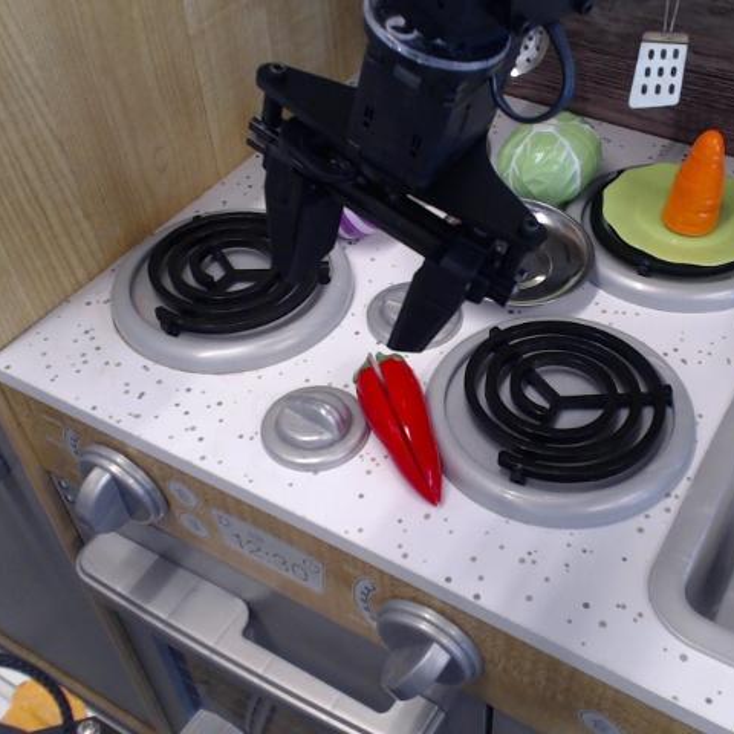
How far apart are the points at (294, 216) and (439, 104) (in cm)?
7.5
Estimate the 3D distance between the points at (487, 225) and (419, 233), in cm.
2.8
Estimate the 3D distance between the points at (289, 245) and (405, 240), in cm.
4.5
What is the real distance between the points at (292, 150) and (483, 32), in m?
0.078
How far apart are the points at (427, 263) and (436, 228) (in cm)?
1.4
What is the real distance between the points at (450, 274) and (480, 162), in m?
0.037
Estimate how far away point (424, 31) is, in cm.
23.8
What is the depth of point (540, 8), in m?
0.235
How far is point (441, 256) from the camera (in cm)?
28.0
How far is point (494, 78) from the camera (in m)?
0.273
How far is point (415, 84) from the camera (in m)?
0.250
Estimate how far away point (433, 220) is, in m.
0.292
